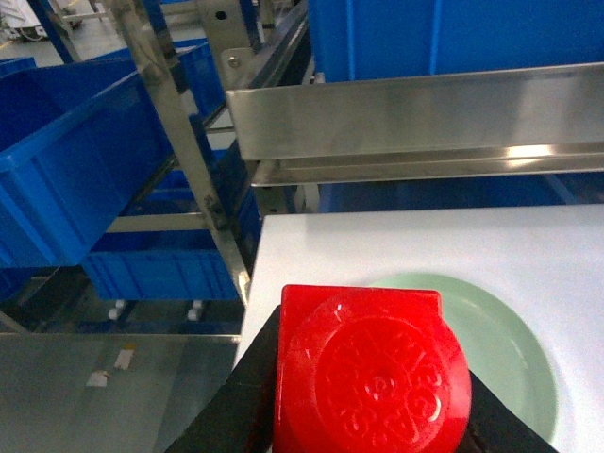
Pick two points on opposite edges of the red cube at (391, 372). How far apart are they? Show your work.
Physical span ≈ 3.4 cm
Edge pixels: (277, 368), (469, 375)
Span in pixels = √((469 - 277)² + (375 - 368)²) = 192 px
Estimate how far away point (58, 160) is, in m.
0.474
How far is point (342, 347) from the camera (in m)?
0.063
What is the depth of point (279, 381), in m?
0.064
